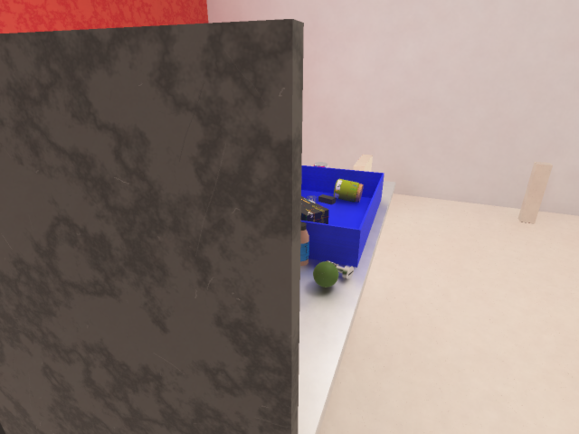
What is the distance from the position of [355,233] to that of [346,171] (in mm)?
612

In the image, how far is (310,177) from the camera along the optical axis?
1580mm

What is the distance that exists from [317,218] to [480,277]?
1.878 metres

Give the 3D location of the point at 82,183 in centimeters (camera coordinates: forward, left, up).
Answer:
(31.3, 18.9, 3.0)

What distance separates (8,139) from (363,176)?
51.57 inches

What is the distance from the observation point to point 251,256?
27.4 cm

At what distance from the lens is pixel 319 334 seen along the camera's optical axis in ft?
2.440

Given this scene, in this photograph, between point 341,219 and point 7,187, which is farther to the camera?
point 341,219

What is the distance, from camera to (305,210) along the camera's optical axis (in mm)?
1181

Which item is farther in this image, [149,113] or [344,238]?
[344,238]

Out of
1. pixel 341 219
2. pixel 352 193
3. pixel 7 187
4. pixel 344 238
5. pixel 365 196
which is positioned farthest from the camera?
pixel 365 196

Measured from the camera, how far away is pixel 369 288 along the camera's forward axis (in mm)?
2340

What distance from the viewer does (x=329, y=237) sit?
98.7 centimetres

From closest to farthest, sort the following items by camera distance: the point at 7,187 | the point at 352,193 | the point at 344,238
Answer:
1. the point at 7,187
2. the point at 344,238
3. the point at 352,193

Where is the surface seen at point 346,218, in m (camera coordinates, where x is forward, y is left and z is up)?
(1.311, -0.216, -0.005)

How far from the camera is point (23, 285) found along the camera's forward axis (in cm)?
41.9

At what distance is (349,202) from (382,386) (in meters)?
0.895

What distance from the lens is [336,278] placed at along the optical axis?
2.874ft

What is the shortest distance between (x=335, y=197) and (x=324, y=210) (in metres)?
0.289

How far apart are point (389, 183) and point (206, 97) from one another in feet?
5.224

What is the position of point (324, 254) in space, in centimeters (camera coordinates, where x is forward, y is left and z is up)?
(101.5, -10.3, -11.1)

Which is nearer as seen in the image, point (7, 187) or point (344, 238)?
point (7, 187)

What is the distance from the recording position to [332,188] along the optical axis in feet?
5.128
